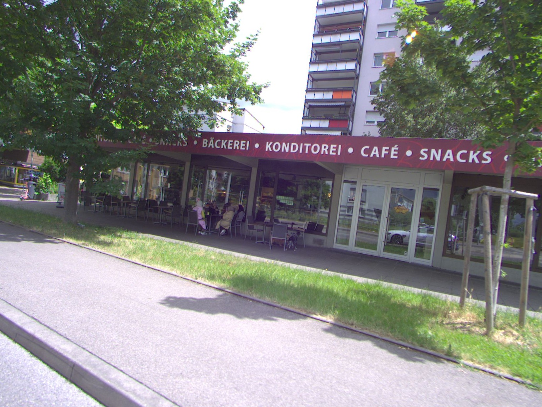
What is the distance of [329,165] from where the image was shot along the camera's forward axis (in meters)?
10.9

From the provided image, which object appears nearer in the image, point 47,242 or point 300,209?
point 47,242

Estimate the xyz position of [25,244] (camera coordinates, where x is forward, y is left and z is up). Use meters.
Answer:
(7.04, 5.11, -0.81)

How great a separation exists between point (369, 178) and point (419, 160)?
335 centimetres

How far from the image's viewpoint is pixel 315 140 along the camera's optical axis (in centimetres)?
987

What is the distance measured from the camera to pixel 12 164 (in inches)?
1299

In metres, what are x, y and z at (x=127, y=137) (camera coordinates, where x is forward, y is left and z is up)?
(9.26, 3.92, 1.74)

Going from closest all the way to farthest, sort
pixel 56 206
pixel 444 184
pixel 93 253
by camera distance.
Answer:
pixel 93 253 < pixel 444 184 < pixel 56 206

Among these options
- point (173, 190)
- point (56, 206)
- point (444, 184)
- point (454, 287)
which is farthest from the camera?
point (173, 190)

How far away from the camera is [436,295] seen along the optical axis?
258 inches

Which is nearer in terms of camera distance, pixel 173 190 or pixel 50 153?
pixel 50 153

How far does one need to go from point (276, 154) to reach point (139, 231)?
5.74 m

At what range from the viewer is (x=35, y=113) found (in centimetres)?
793

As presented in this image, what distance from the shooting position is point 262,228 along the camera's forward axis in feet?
45.0

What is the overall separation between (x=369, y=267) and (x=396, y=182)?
3.34 m

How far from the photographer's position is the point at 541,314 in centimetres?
566

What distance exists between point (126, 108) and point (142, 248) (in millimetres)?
5138

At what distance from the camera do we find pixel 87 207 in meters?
19.1

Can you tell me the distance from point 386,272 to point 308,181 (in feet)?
32.7

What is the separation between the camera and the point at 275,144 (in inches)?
414

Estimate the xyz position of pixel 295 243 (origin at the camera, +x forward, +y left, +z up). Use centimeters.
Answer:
(1162, -85, -133)

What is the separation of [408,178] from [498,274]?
693 cm

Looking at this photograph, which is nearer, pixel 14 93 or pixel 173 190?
pixel 14 93
